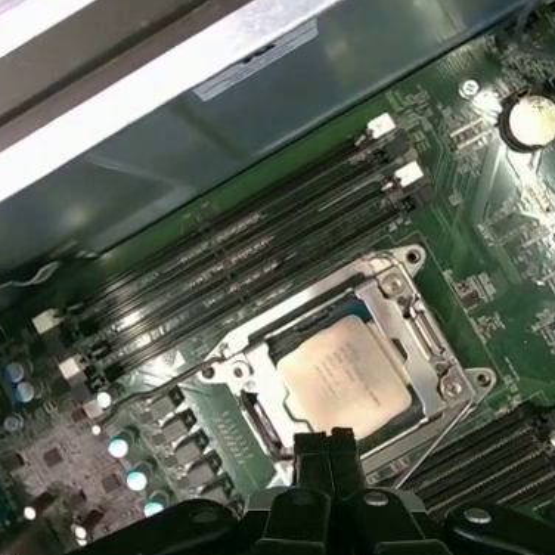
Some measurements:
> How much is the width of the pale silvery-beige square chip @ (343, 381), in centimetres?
Looks like 4.4 cm.
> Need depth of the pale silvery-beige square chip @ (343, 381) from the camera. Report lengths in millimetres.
Maybe 225 mm.
